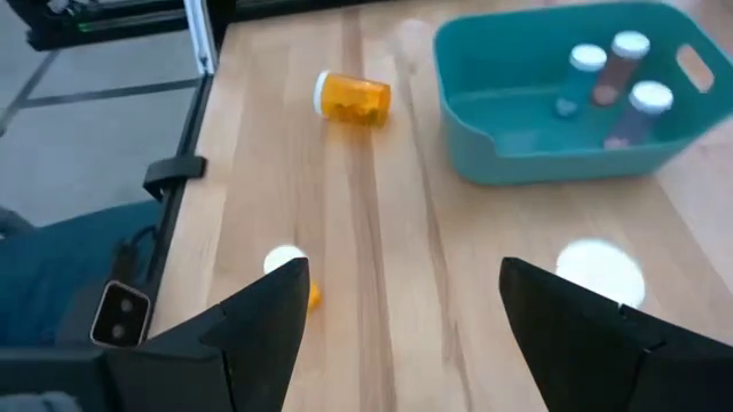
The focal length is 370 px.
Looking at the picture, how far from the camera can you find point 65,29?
0.508 metres

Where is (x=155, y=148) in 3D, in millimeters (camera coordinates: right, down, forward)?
(-912, -255, 1578)

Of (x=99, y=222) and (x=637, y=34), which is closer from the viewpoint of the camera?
(x=637, y=34)

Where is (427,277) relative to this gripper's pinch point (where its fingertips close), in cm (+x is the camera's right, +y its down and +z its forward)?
(3.4, 3.4, 17.2)

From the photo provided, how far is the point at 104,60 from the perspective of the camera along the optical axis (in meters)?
2.027

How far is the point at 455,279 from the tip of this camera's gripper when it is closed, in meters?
0.180

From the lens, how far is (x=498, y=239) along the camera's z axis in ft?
0.955

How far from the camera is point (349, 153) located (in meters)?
0.357

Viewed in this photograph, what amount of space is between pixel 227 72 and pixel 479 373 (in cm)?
42.3

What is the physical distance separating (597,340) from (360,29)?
1.569ft

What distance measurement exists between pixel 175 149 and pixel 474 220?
308mm

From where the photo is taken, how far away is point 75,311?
9.38 inches

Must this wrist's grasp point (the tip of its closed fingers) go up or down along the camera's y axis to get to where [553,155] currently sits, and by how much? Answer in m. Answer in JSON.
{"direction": "up", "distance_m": 0.056}

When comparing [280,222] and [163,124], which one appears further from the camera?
[163,124]

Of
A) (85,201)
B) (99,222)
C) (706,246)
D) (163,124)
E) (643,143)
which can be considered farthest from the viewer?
(163,124)

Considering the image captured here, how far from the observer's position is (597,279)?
7.87 inches

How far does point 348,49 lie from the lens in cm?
45.0

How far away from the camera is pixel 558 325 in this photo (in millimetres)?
79

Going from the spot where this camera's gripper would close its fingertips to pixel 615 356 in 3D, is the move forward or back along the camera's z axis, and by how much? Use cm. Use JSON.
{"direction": "back", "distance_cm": 4.6}

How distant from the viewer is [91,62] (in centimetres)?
202.7

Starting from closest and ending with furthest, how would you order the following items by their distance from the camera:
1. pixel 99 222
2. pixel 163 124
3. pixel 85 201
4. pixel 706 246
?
pixel 706 246
pixel 99 222
pixel 85 201
pixel 163 124

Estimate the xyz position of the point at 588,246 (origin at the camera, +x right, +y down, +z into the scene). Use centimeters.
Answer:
(12.6, 2.2, 21.1)

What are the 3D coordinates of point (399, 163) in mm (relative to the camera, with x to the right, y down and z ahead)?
(29, -41, 344)

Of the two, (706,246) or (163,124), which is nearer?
(706,246)

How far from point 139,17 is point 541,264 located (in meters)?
0.595

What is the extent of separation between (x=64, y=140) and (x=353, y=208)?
195.3cm

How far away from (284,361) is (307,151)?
0.296m
